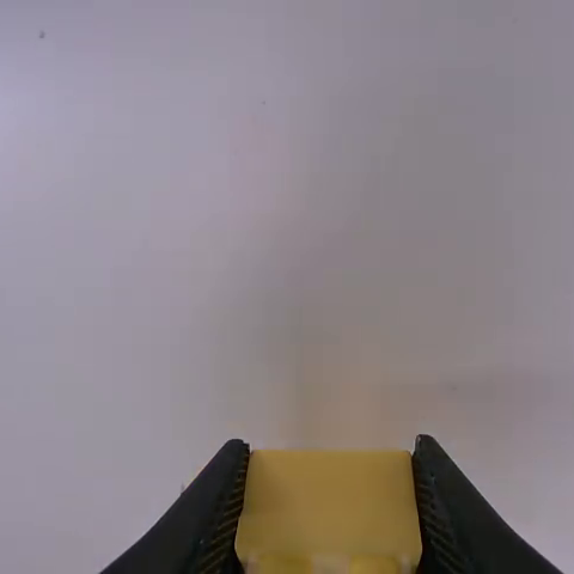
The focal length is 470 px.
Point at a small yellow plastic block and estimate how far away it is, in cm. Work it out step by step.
Location: (313, 502)
Edge pixels: (243, 511), (416, 511)
Size in the image = 416 - 243 = 173 px
Actual size ≈ 3.0 cm
Distance = focal length · actual size / size in the image = 470 · 3.0 / 173 = 8.2 cm
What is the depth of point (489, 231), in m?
0.105
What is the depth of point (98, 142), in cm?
10.4
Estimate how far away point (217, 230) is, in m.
0.109
